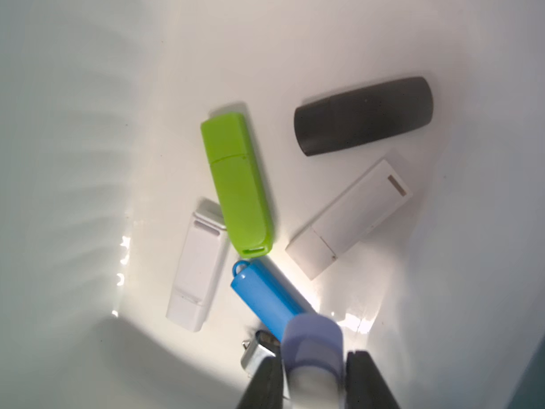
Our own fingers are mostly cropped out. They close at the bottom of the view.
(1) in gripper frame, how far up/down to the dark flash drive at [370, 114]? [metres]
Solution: 0.067 metres up
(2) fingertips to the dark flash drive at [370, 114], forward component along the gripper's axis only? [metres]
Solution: 0.052 metres
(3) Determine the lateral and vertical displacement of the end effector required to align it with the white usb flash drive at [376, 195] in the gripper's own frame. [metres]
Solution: 0.027 metres to the right, then 0.037 metres up
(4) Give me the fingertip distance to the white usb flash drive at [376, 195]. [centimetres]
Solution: 6.9 centimetres
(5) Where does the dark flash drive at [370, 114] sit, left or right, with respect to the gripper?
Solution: Right
